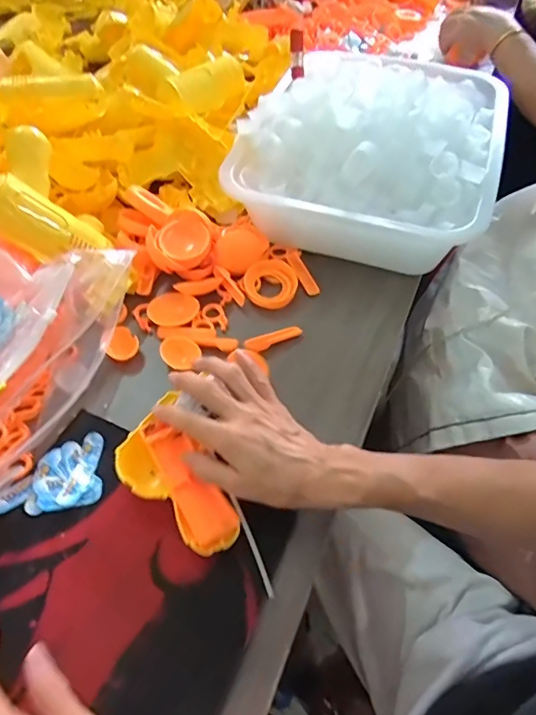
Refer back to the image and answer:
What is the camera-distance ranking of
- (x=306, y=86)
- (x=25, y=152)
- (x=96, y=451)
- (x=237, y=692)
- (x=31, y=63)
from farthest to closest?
(x=31, y=63) → (x=306, y=86) → (x=25, y=152) → (x=96, y=451) → (x=237, y=692)

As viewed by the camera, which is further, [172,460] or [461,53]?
[461,53]

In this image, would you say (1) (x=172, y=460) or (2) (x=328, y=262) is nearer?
(1) (x=172, y=460)

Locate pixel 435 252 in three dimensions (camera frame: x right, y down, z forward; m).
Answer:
(0.178, -0.111, 0.512)

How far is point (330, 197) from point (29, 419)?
15.50 inches

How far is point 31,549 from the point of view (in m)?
0.39

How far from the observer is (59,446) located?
0.44 meters

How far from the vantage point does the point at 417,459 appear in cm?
38.1

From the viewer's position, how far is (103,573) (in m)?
0.38

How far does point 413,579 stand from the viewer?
0.47 meters

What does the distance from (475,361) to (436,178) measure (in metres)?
0.21

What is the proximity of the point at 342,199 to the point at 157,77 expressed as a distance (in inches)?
12.41

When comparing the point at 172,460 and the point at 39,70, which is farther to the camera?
the point at 39,70

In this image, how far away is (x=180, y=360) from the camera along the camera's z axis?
490mm

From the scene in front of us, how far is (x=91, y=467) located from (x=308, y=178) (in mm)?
387

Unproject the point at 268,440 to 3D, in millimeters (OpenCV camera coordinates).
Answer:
(1, 64, 373)

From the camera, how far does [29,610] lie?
36.5 cm

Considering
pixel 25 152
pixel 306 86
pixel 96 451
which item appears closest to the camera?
pixel 96 451

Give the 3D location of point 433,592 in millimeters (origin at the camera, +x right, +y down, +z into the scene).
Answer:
(160, 227, 463)

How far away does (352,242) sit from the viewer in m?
0.54

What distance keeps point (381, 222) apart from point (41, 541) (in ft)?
1.41

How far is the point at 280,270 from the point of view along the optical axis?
557 mm

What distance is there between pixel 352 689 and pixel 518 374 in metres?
0.39
